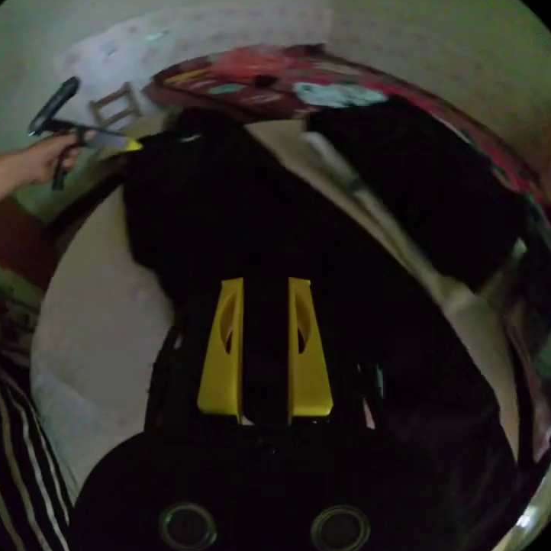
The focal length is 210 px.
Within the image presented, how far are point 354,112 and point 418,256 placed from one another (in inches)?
12.81

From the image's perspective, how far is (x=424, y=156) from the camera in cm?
32.1

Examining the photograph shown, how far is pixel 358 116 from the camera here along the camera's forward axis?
364 millimetres

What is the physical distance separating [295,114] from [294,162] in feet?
1.497

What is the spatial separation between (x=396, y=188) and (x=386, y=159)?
0.058 meters

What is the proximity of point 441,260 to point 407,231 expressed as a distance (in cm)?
8.1

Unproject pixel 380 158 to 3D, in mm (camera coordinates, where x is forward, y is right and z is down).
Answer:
(342, 196, -218)

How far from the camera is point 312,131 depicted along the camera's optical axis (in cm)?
38.8

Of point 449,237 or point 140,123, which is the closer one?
point 449,237

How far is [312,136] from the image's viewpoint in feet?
1.267

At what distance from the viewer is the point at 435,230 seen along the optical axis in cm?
31.1

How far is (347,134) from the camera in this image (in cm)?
35.2

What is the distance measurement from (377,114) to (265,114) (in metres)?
0.550

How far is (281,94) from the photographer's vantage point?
0.833 m

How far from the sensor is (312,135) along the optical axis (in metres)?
0.386

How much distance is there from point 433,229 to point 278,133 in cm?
45.7

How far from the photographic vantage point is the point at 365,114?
1.203ft

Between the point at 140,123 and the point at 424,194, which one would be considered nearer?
the point at 424,194

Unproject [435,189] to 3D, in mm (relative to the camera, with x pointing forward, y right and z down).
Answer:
(310, 289, -156)

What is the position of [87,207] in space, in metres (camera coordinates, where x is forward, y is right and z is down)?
(1.610, -1.889, -0.712)
